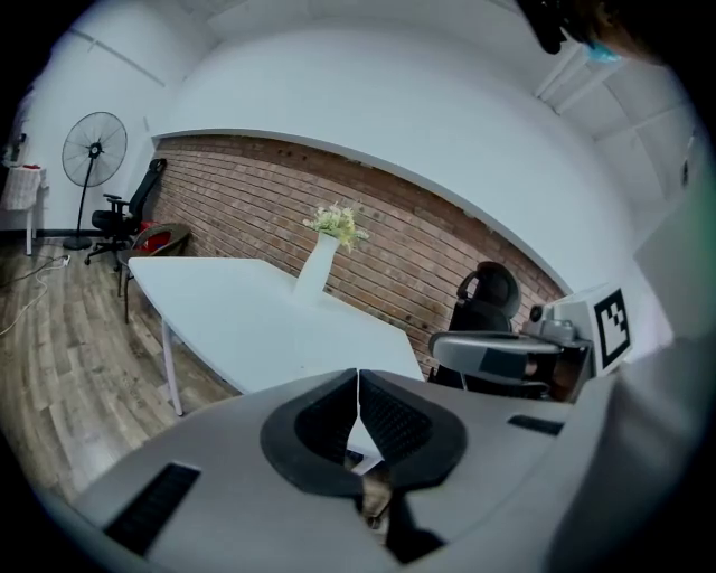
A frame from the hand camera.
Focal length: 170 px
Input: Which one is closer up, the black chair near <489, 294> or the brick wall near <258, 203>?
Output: black chair
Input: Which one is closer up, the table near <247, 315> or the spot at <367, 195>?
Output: table near <247, 315>
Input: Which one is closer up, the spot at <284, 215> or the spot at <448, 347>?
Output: spot at <448, 347>
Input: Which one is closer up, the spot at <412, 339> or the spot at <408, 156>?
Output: spot at <408, 156>
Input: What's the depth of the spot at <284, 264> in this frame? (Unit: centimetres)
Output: 92.9
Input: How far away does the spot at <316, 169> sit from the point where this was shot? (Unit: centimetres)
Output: 84.9
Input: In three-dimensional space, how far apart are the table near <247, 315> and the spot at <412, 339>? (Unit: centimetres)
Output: 83.3
